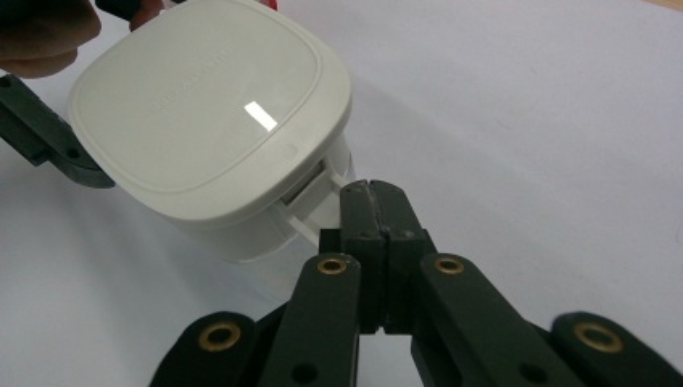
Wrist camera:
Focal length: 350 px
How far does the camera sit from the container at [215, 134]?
Seen from the camera, the container at [215, 134] lies at a depth of 10.7 cm.
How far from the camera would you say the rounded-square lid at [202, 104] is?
The camera is separated from the rounded-square lid at [202, 104] by 11.2 cm.
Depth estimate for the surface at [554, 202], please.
The distance from the camera to the surface at [554, 202] is 18.7 cm.
